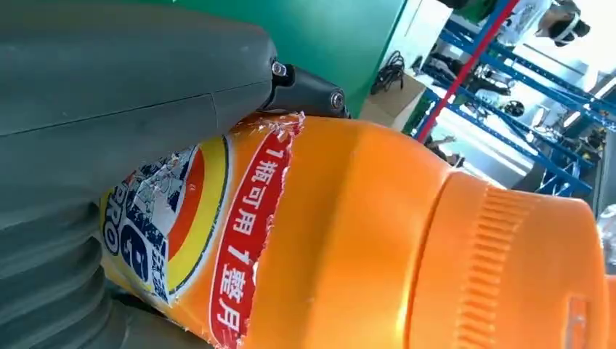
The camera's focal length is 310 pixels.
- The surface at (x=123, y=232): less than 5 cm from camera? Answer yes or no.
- No.
